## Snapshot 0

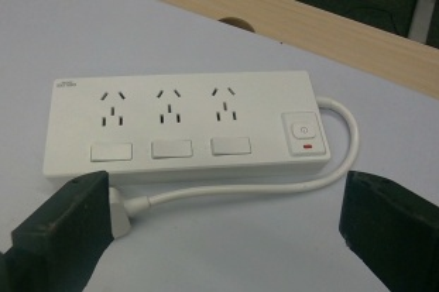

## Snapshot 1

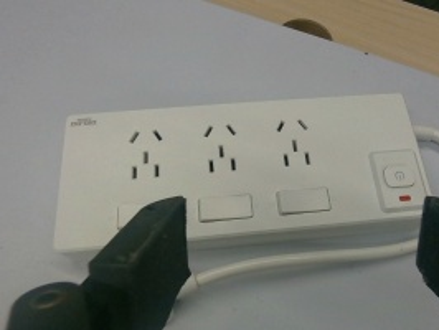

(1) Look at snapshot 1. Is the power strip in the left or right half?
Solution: right
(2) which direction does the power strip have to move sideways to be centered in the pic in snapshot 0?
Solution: right
